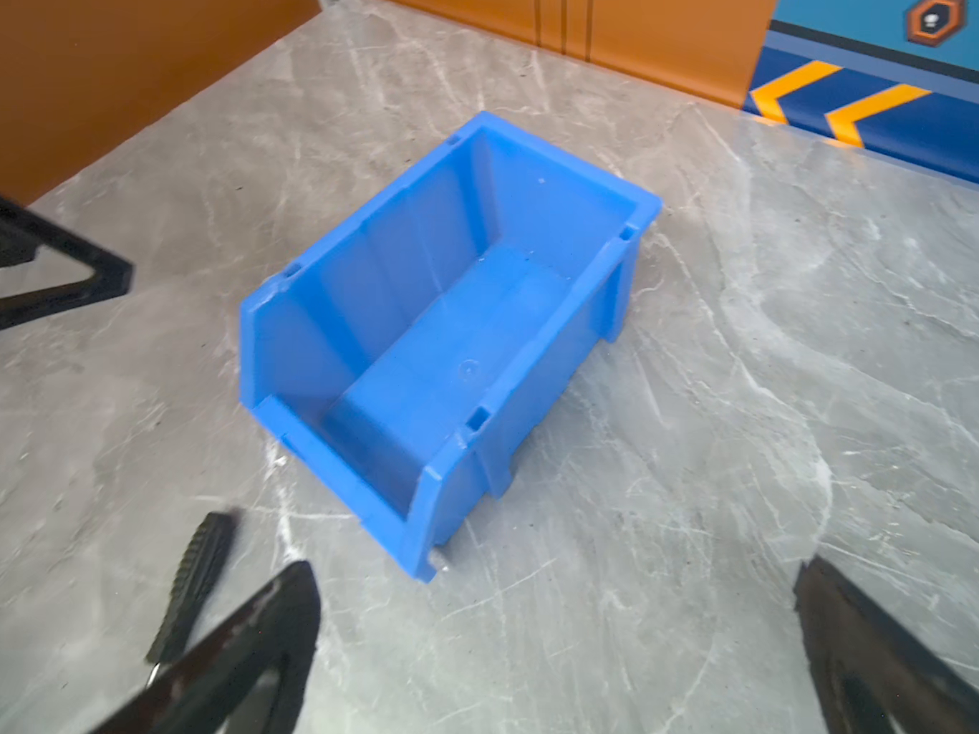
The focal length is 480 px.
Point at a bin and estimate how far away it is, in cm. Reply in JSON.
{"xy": [435, 339], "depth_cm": 37.9}
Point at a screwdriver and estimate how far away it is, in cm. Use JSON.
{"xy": [198, 585], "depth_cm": 28.1}
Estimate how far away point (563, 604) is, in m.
0.282
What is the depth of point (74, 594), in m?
0.287
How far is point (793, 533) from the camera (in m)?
0.302
